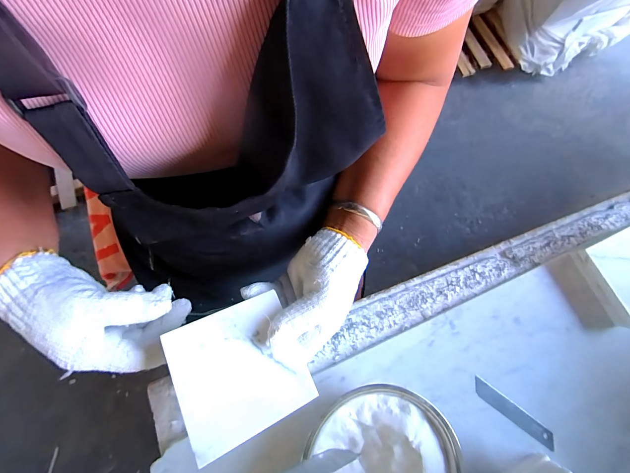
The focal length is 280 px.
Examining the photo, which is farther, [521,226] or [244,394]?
[521,226]

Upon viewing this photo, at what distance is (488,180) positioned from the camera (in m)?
1.273

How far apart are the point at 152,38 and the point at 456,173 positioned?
1.386 m

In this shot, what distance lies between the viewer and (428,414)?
27.0 cm

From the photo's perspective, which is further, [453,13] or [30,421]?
[30,421]

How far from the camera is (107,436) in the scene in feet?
3.214

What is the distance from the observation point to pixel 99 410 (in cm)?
100.1

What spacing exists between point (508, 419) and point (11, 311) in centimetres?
47.3

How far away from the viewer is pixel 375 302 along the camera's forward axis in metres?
0.344

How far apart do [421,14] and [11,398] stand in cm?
171.8

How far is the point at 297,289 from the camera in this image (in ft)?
0.921

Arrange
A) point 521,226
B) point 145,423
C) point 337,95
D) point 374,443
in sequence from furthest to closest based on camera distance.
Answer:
point 521,226 → point 145,423 → point 374,443 → point 337,95

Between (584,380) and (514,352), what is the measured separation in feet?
0.272

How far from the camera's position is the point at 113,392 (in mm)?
1031

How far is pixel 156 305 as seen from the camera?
0.794ft

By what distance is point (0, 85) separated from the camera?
5.09 inches

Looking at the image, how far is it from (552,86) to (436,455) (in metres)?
1.648

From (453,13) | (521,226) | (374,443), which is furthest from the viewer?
(521,226)

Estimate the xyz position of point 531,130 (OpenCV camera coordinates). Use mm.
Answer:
(1009, -494, 1305)

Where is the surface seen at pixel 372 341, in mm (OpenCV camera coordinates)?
(67, 122, 326)

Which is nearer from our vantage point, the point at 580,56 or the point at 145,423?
the point at 145,423

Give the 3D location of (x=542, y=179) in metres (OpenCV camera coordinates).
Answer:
(1.040, -0.260, 1.281)

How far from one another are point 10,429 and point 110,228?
1.206m
